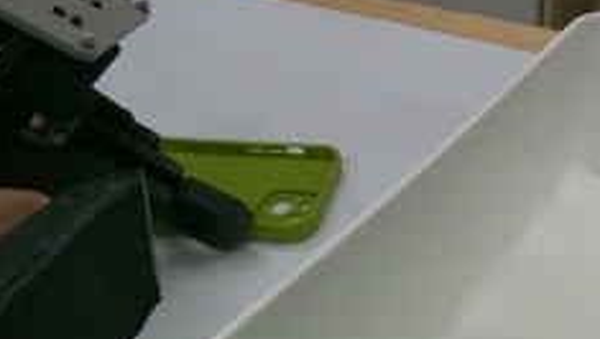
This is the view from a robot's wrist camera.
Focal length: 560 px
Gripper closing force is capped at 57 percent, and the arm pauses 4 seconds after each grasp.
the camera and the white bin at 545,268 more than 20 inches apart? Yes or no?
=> No.
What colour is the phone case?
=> The phone case is green.
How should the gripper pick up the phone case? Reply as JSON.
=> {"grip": "pinch one side wall", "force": "gentle", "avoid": "bending the case"}
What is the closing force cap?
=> The closing force is capped at 57 percent.
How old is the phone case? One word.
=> Unknown
